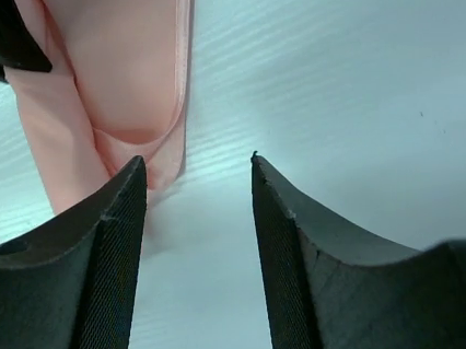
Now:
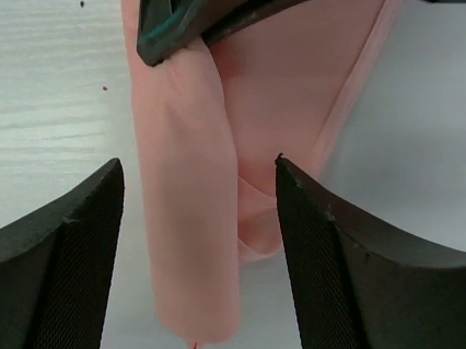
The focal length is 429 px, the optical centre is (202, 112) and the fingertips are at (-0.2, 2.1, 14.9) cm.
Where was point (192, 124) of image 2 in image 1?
[44, 128]
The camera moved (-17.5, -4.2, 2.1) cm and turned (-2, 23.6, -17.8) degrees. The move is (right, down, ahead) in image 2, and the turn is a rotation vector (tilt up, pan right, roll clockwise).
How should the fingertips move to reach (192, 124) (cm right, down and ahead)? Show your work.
In image 1: (44, 128)
Lens distortion: small
Without the rotation = (44, 128) rotated by (2, -23.6, 17.8) degrees = (-200, 19)
Shift in x = -200 − 192 = -392 px
Pixels from centre = -200 − 202 = -402 px
Depth = (focal length × move right − pixels from centre × move ahead) / shift = (429 × (-17.5) − (-402) × 2.1) / (-392) = (-7507.5 − (-844.2)) / (-392) = -6663.3 / (-392) = 17.0 cm
Right of the camera = (x − centre x) × depth / focal length = (192 − 202) × 17.0 / 429 = -0.4 cm
Down from the camera = (y − centre y) × depth / focal length = (124 − 112) × 17.0 / 429 = 0.5 cm
Offset = (right, down, depth) − fingertips = (-0.4, 0.5, 17.0) − (-0.2, 2.1, 14.9) = (-0.2, -1.6, 2.1) cm
Between the fingers? no
